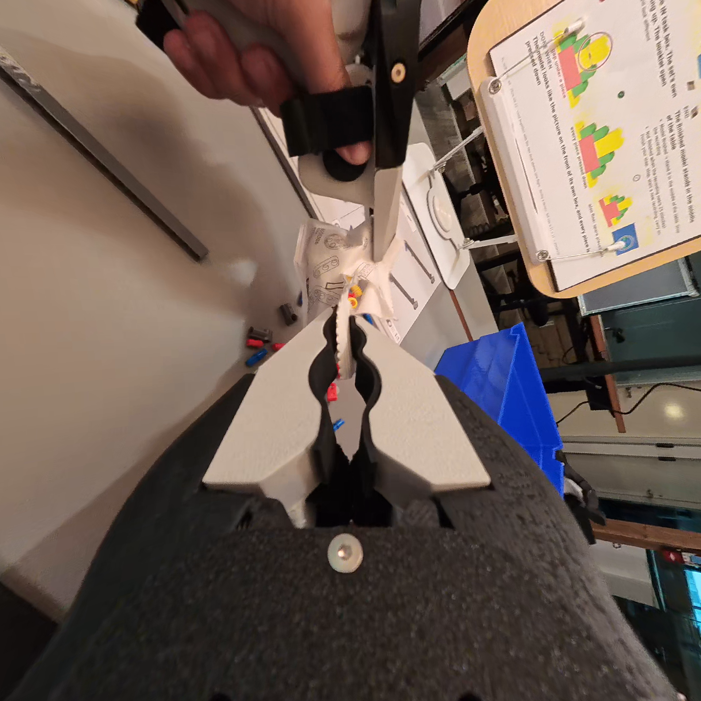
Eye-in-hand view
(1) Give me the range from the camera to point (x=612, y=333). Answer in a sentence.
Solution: The depth is 224.6 cm.
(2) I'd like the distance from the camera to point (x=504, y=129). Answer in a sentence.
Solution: The camera is 32.1 cm from point (x=504, y=129).
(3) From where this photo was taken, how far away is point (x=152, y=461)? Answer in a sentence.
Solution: The camera is 14.9 cm from point (x=152, y=461).
